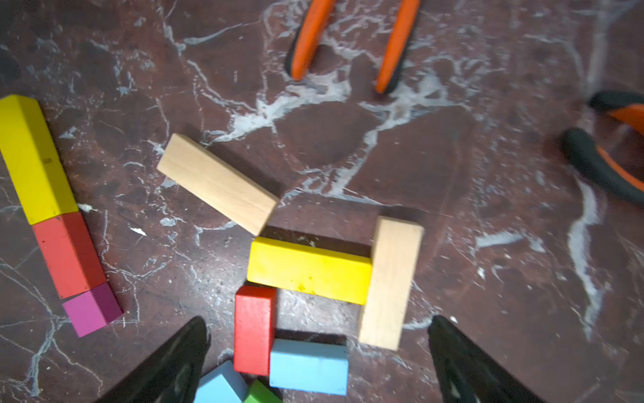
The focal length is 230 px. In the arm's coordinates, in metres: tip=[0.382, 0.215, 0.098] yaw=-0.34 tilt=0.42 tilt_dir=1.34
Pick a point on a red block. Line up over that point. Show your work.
Red block: at (256, 300)
Spot straight below the gripper: (322, 266)
Error right in the image ~ -0.051 m
Error up in the image ~ -0.027 m
Image right, in the arm's axes = (cos(yaw), sin(yaw)) = (cos(-0.34), sin(-0.34)) = (0.943, -0.333)
Image up, in the arm's axes = (-sin(yaw), cos(yaw)) = (0.333, 0.943)
Move = error right * image right + error up * image up = -0.051 * (0.943, -0.333) + (-0.027) * (0.333, 0.943) = (-0.057, -0.008) m
Target = tip + move = (0.382, 0.215) + (-0.057, -0.008) = (0.325, 0.207) m
Distance to move = sqrt((-0.057)**2 + (-0.008)**2) = 0.058 m
Lined up before the move (within 0.02 m)? 0.058 >= 0.02, so no
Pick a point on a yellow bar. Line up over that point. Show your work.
Yellow bar: at (285, 265)
Spot straight below the gripper: (322, 266)
Error right in the image ~ -0.028 m
Error up in the image ~ 0.001 m
Image right, in the arm's axes = (cos(yaw), sin(yaw)) = (cos(-0.34), sin(-0.34)) = (0.943, -0.333)
Image up, in the arm's axes = (-sin(yaw), cos(yaw)) = (0.333, 0.943)
Move = error right * image right + error up * image up = -0.028 * (0.943, -0.333) + 0.001 * (0.333, 0.943) = (-0.026, 0.010) m
Target = tip + move = (0.382, 0.215) + (-0.026, 0.010) = (0.356, 0.225) m
Distance to move = sqrt((-0.026)**2 + 0.010**2) = 0.028 m
Lined up before the move (within 0.02 m)? 0.028 >= 0.02, so no
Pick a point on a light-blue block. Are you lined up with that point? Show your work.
Light-blue block: at (309, 367)
Spot straight below the gripper: (322, 266)
Error right in the image ~ -0.009 m
Error up in the image ~ -0.075 m
Image right, in the arm's axes = (cos(yaw), sin(yaw)) = (cos(-0.34), sin(-0.34)) = (0.943, -0.333)
Image up, in the arm's axes = (-sin(yaw), cos(yaw)) = (0.333, 0.943)
Move = error right * image right + error up * image up = -0.009 * (0.943, -0.333) + (-0.075) * (0.333, 0.943) = (-0.033, -0.068) m
Target = tip + move = (0.382, 0.215) + (-0.033, -0.068) = (0.349, 0.147) m
Distance to move = sqrt((-0.033)**2 + (-0.068)**2) = 0.076 m
Lined up (within 0.02 m)? 0.076 >= 0.02, so no
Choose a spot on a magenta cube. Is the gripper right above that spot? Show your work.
Magenta cube: at (92, 308)
Spot straight below the gripper: (322, 266)
Error right in the image ~ -0.187 m
Error up in the image ~ -0.039 m
Image right, in the arm's axes = (cos(yaw), sin(yaw)) = (cos(-0.34), sin(-0.34)) = (0.943, -0.333)
Image up, in the arm's axes = (-sin(yaw), cos(yaw)) = (0.333, 0.943)
Move = error right * image right + error up * image up = -0.187 * (0.943, -0.333) + (-0.039) * (0.333, 0.943) = (-0.189, 0.025) m
Target = tip + move = (0.382, 0.215) + (-0.189, 0.025) = (0.193, 0.240) m
Distance to move = sqrt((-0.189)**2 + 0.025**2) = 0.191 m
Lined up (within 0.02 m)? 0.191 >= 0.02, so no
